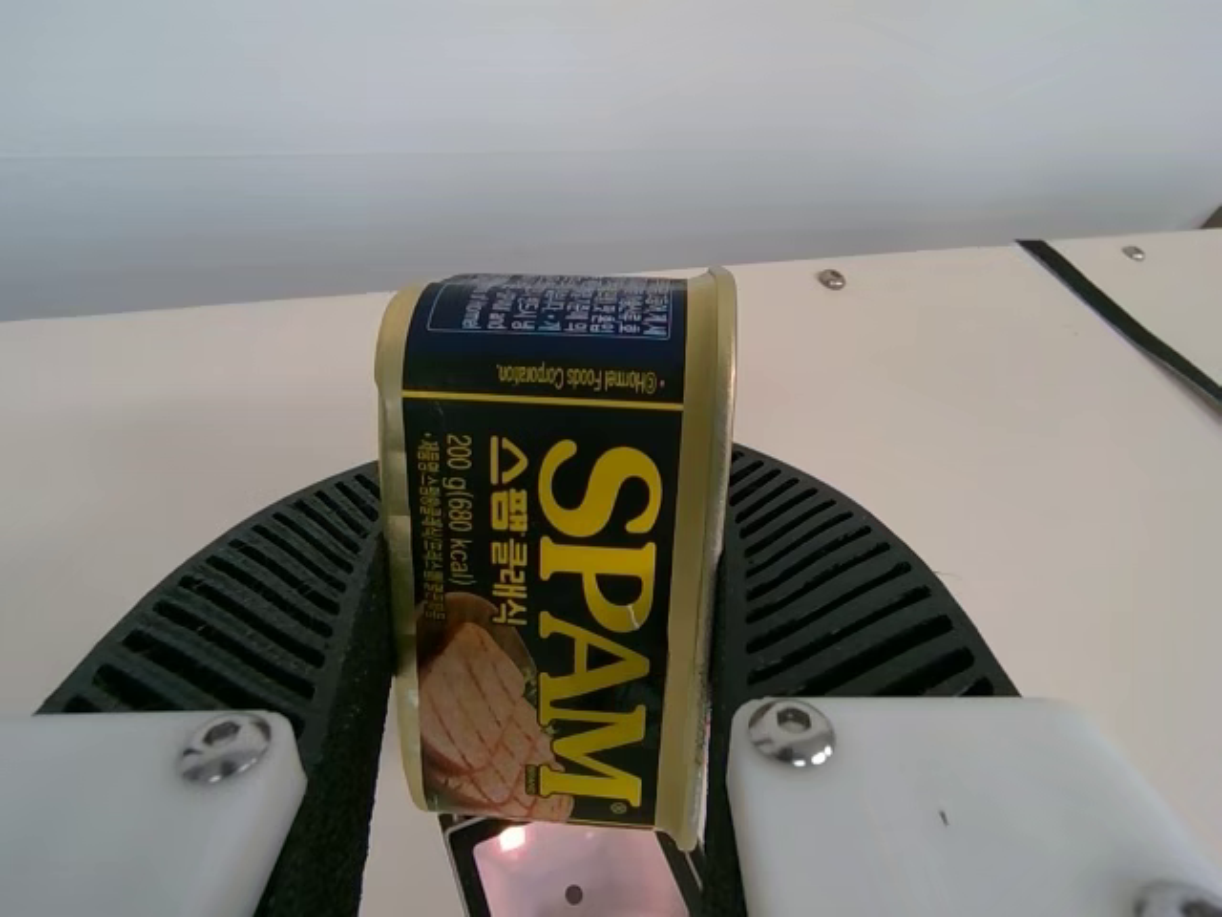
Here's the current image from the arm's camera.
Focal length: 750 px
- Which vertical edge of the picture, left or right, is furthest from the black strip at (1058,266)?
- left
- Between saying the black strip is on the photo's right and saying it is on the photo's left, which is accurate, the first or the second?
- the first
